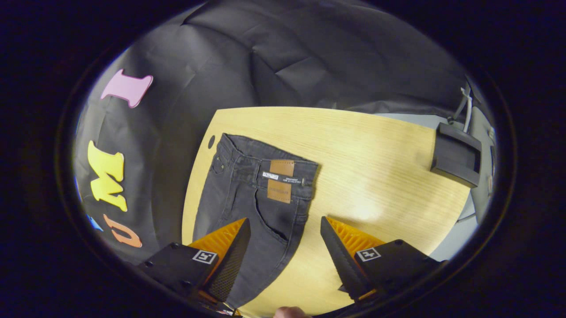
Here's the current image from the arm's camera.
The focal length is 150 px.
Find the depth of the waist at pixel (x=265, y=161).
23.9 centimeters
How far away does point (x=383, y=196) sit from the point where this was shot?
12.9 centimeters
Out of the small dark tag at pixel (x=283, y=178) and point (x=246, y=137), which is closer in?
the small dark tag at pixel (x=283, y=178)
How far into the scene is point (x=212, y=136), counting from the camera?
47.6 centimeters
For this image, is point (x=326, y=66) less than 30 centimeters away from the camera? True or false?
false
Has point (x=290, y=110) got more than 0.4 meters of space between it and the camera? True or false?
false
